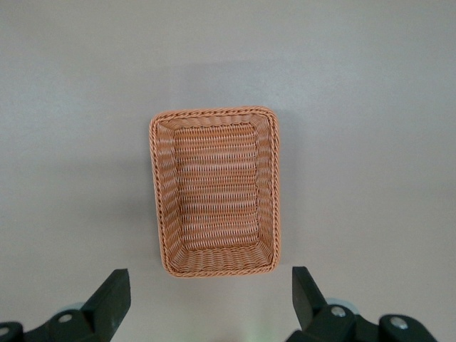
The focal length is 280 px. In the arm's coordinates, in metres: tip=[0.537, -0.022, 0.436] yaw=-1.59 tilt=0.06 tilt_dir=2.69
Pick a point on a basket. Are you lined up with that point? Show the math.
Basket: pixel (213, 112)
Spot straight below the gripper: (227, 166)
Gap right in the picture ≈ -0.024 m
Gap up in the picture ≈ 0.111 m
Picture right, in the arm's axes = (cos(yaw), sin(yaw)) = (cos(-1.59), sin(-1.59)) = (-0.019, -1.000)
Picture up, in the arm's axes = (-sin(yaw), cos(yaw)) = (1.000, -0.019)
Move = gap right × picture right + gap up × picture up = -0.024 × (-0.019, -1.000) + 0.111 × (1.000, -0.019) = (0.111, 0.022) m
New position = tip + move = (0.537, -0.022) + (0.111, 0.022) = (0.648, 0.000) m
Length of the move = √(0.111² + 0.022²) = 0.113 m
Lined up (within 0.02 m)? 0.113 ≥ 0.02, so no
